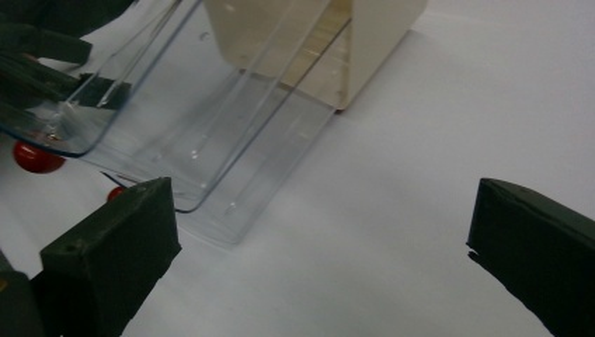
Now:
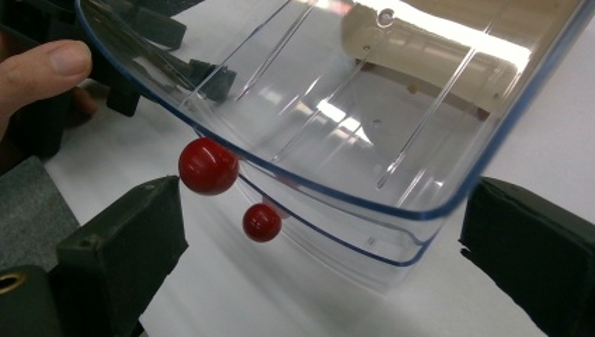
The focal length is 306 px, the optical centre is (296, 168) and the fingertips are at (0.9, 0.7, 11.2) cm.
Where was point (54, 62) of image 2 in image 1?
out of view
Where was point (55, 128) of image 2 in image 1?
out of view
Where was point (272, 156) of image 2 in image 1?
[156, 153]
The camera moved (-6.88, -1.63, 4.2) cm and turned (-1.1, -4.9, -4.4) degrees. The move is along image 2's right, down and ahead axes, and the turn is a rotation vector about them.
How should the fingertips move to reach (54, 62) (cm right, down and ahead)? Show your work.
Match in image 1: out of view, so can't triangulate
Depth ~ 14.4 cm
Right of the camera ~ -11.6 cm
Down from the camera ~ -5.0 cm
From the fingertips = (right, down, depth) - fingertips = (-11.6, -5.0, 14.4) - (0.9, 0.7, 11.2) = (-12.5, -5.7, 3.2) cm
Between the fingers? no
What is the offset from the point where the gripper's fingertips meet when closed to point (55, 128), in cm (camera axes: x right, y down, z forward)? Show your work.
Match in image 1: out of view, so can't triangulate
Depth ~ 20.8 cm
Right of the camera ~ -16.6 cm
Down from the camera ~ -2.7 cm
From the fingertips = (right, down, depth) - fingertips = (-16.6, -2.7, 20.8) - (0.9, 0.7, 11.2) = (-17.5, -3.4, 9.6) cm
Between the fingers? no
